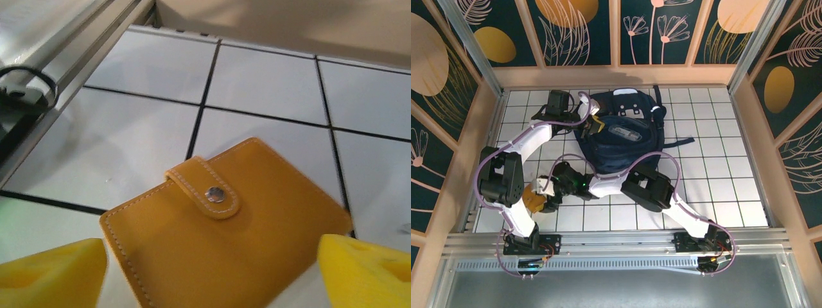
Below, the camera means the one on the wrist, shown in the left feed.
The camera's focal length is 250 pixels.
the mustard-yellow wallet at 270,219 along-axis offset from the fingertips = 3.0 centimeters.
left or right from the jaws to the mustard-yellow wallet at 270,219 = Right.
